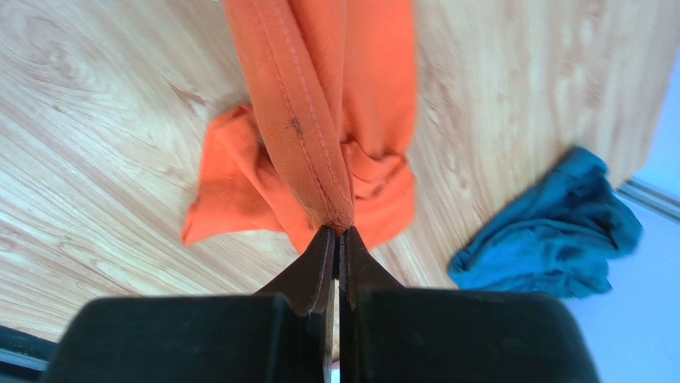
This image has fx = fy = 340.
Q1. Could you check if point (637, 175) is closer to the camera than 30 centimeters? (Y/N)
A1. N

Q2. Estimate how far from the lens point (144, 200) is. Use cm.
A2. 23.5 centimeters

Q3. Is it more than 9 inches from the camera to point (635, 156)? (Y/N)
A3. Y

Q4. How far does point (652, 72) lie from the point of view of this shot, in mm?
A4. 431 millimeters

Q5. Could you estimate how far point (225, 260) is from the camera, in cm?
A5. 29.3 centimeters

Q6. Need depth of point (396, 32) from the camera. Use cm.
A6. 24.5 centimeters

